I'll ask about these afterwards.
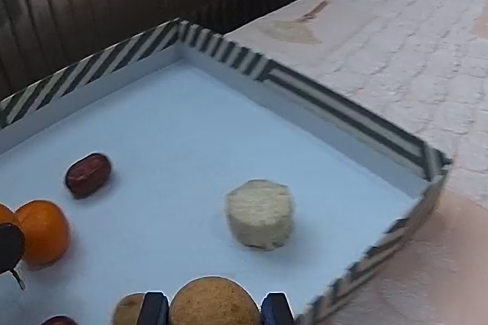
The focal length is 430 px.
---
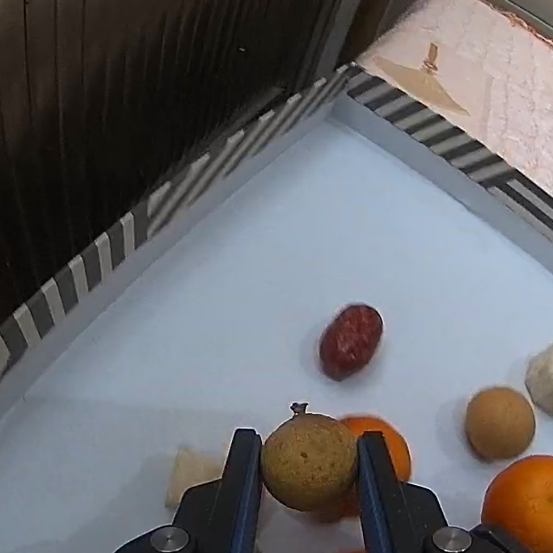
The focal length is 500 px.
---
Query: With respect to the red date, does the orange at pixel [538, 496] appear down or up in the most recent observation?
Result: down
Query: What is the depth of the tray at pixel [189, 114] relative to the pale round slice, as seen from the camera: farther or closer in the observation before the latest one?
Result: farther
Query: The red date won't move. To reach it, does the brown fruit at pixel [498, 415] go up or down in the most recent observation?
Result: up
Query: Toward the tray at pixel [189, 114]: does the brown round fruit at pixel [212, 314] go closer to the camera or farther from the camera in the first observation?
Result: farther
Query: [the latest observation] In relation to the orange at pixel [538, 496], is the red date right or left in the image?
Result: left
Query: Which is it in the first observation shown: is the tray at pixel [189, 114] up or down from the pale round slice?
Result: up
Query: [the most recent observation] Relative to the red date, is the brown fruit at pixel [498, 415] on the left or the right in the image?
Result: right
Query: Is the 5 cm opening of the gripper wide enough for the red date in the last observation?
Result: Yes
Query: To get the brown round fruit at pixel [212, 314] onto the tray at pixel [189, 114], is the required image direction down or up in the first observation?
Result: up
